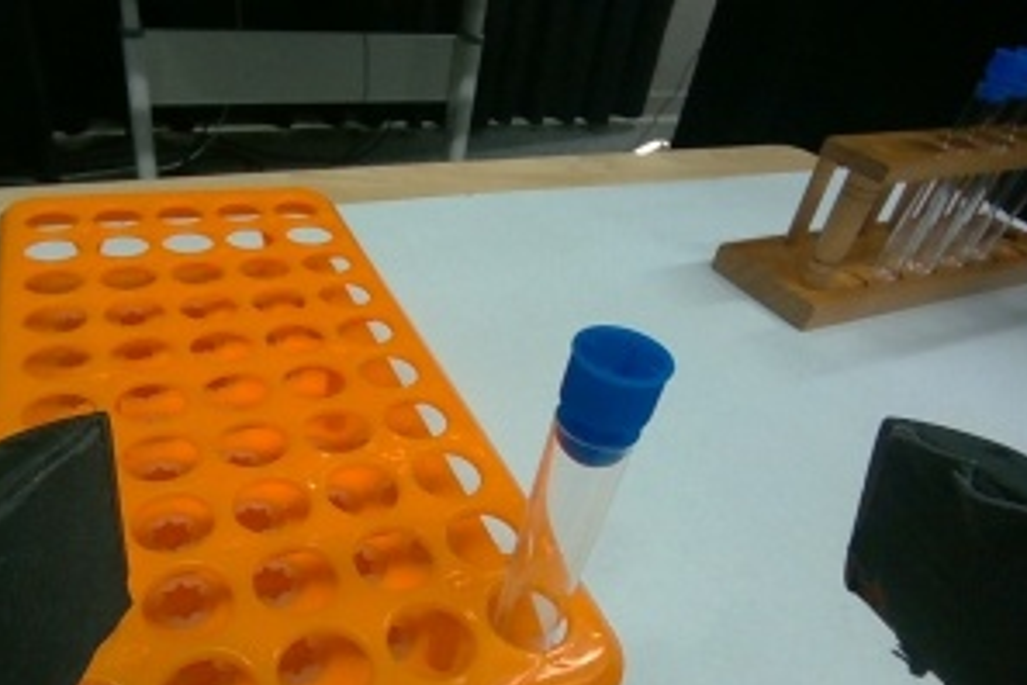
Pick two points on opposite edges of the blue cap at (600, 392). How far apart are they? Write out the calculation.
True size ≈ 1.5 cm
Opposite edges: (564, 374), (648, 416)
Apparent size = sqrt((648 - 564)^2 + (416 - 374)^2) = 94 px
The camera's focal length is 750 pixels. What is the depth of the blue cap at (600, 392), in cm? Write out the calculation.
Distance from the camera = focal length * true size / apparent size = 750 * 1.5 / 94 = 12.0 cm
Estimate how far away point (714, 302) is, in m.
0.387
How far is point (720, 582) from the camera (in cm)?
24.0
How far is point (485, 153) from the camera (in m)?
2.312
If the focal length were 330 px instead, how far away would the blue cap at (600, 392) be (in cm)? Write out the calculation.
Distance from the camera = focal length * true size / apparent size = 330 * 1.5 / 94 = 5.3 cm
